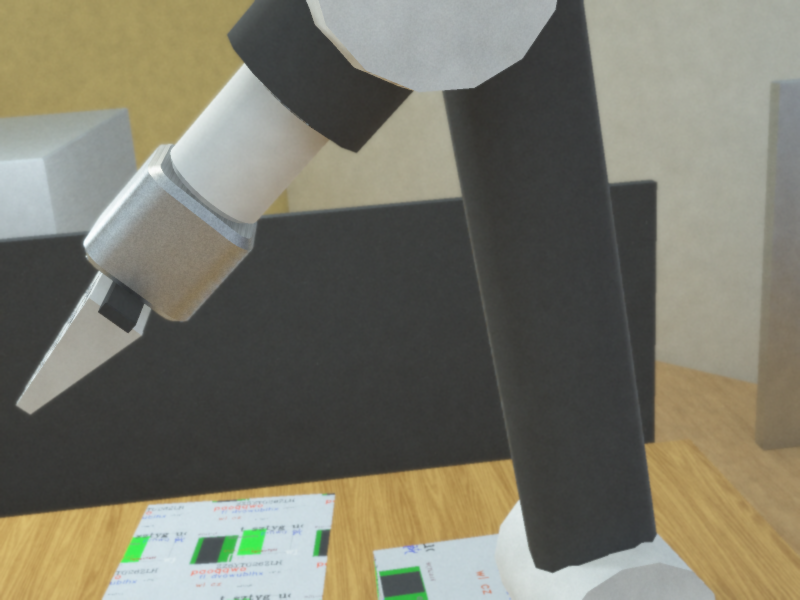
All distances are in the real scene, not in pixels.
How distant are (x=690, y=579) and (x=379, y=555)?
1.235ft

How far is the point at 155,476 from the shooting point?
1230 millimetres

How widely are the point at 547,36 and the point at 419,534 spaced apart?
2.150ft

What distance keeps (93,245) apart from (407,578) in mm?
492

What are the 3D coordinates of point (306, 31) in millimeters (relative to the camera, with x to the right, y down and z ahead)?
(-36, -103, 365)

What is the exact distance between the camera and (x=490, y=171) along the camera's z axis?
1.481 ft

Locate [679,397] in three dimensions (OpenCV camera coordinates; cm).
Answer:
(97.5, 34.0, 333.3)

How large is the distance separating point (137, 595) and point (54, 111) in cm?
359.6

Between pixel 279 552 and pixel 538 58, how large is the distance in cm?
66.9

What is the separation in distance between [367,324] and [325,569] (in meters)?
0.361

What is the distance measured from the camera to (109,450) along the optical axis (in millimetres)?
1213

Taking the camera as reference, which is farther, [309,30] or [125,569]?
[125,569]

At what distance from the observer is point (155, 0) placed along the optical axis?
14.269ft

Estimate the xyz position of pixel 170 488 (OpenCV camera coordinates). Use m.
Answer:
(-0.297, 0.244, 1.238)

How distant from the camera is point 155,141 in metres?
4.466

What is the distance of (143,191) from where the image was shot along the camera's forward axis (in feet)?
1.288

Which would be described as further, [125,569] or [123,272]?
[125,569]

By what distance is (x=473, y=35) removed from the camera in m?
0.351

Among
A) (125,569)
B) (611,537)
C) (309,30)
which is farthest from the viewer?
(125,569)

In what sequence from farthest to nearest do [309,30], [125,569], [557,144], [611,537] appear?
[125,569] > [611,537] > [557,144] > [309,30]

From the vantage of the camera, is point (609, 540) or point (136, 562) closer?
point (609, 540)

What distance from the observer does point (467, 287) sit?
1.203 meters

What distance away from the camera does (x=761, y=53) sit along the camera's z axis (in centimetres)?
308.1
